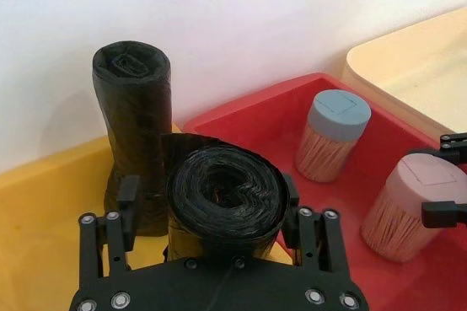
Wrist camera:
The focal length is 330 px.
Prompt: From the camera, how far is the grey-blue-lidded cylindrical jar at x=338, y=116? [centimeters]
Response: The distance from the camera to the grey-blue-lidded cylindrical jar at x=338, y=116 is 28.7 centimeters.

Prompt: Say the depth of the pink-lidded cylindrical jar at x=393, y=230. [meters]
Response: Relative to the camera, the pink-lidded cylindrical jar at x=393, y=230 sits at a depth of 0.255 meters.

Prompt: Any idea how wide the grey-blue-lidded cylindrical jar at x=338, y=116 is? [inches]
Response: To grasp the grey-blue-lidded cylindrical jar at x=338, y=116, the gripper must open about 1.8 inches.

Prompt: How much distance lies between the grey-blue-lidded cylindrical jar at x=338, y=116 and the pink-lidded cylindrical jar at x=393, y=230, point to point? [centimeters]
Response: The straight-line distance between the grey-blue-lidded cylindrical jar at x=338, y=116 and the pink-lidded cylindrical jar at x=393, y=230 is 10.2 centimeters.

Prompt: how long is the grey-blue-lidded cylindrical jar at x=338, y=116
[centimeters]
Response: The estimate for the length of the grey-blue-lidded cylindrical jar at x=338, y=116 is 9.1 centimeters.

